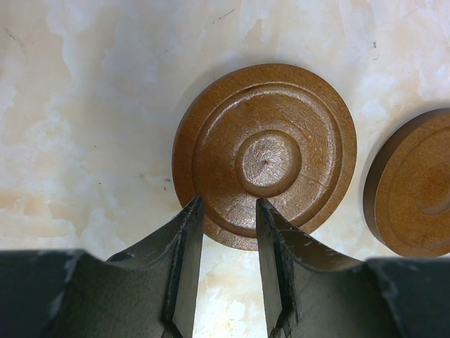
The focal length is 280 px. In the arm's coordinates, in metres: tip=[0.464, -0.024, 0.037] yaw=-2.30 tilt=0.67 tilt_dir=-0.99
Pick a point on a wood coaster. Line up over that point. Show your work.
Wood coaster: pixel (268, 132)
Spot straight below the gripper: (226, 198)
Error right in the image ≈ 0.024 m
Error up in the image ≈ 0.038 m
Image right, in the arm's axes = (cos(yaw), sin(yaw)) = (cos(-2.30), sin(-2.30)) = (-0.666, -0.746)
Image up, in the arm's axes = (-sin(yaw), cos(yaw)) = (0.746, -0.666)
Move = error right · image right + error up · image up = 0.024 · (-0.666, -0.746) + 0.038 · (0.746, -0.666) = (0.012, -0.043) m
Target = tip + move = (0.464, -0.024) + (0.012, -0.043) = (0.476, -0.067) m
Distance to move = √(0.012² + (-0.043)²) = 0.045 m
Lined up already (within 0.02 m)? 0.045 ≥ 0.02, so no
